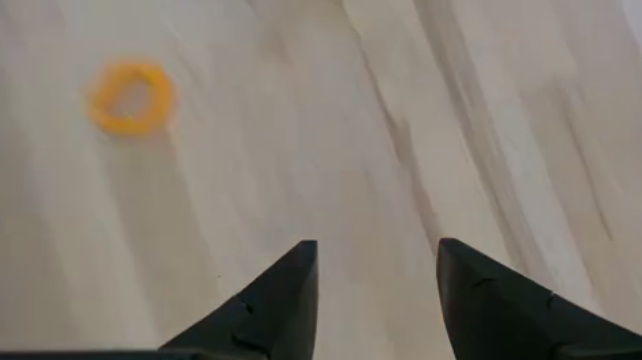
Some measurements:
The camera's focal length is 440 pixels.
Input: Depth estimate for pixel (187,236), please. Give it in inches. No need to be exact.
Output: 12 in
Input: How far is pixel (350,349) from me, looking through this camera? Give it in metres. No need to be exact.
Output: 0.29 m
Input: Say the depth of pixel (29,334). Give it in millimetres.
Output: 287 mm
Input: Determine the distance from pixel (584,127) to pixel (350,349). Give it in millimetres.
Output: 221 mm
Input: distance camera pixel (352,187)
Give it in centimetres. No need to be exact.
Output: 30 cm
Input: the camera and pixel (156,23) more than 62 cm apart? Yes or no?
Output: no
